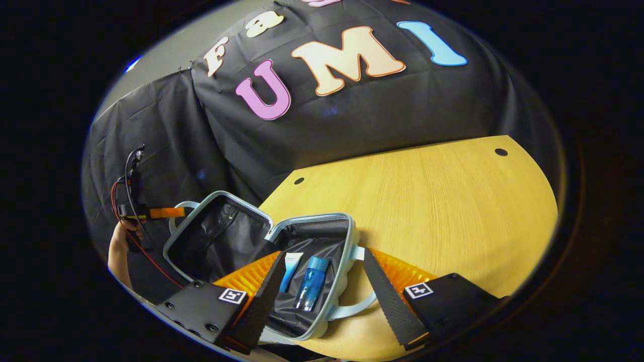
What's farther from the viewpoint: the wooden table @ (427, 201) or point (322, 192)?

Point (322, 192)

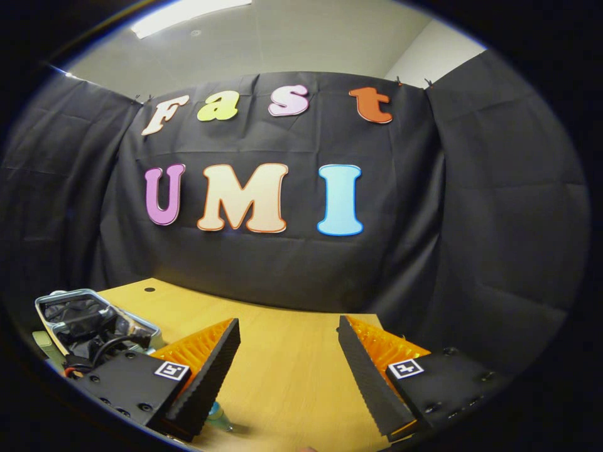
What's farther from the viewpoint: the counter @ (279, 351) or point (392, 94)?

Point (392, 94)

